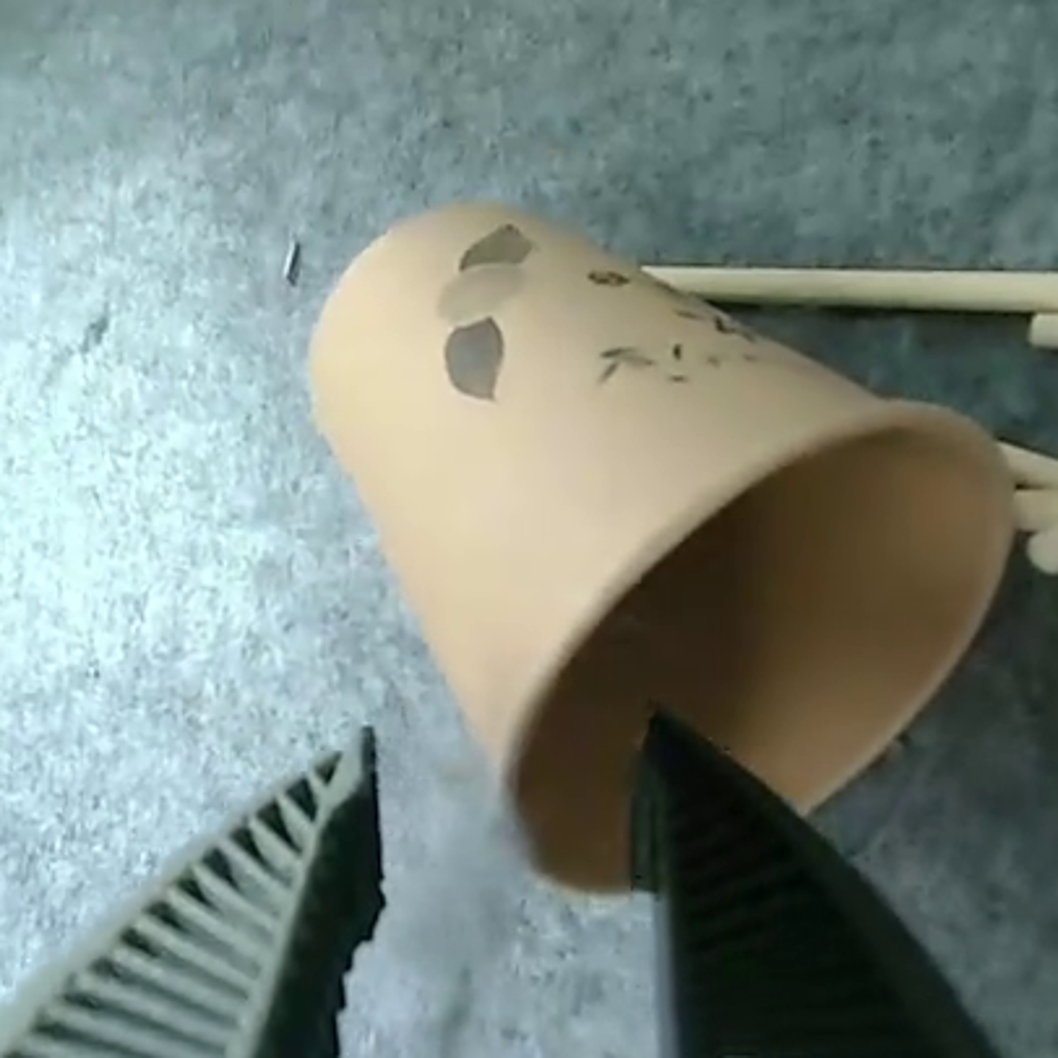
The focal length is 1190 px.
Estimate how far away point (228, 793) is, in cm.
24.8
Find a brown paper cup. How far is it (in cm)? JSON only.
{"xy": [639, 506], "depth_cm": 12.1}
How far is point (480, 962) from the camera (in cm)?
20.1
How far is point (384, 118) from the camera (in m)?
0.248
